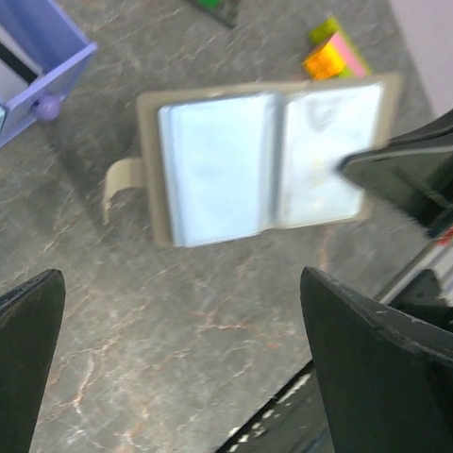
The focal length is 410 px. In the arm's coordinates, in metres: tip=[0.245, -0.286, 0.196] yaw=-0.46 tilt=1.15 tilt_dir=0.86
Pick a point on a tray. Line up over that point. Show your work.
Tray: at (54, 71)
Going straight down, the gripper lands at: (67, 296)
Gap right in the picture ≈ -0.034 m
Gap up in the picture ≈ 0.129 m
Picture right, in the arm's axes = (cos(yaw), sin(yaw)) = (cos(-0.46), sin(-0.46)) = (0.896, -0.444)
Picture up, in the arm's axes = (-sin(yaw), cos(yaw)) = (0.444, 0.896)
Move = gap right × picture right + gap up × picture up = -0.034 × (0.896, -0.444) + 0.129 × (0.444, 0.896) = (0.027, 0.131) m
New position = tip + move = (0.245, -0.286) + (0.027, 0.131) = (0.272, -0.155) m
Length of the move = √(0.027² + 0.131²) = 0.134 m
Lined up to begin with (within 0.02 m)? 0.134 ≥ 0.02, so no
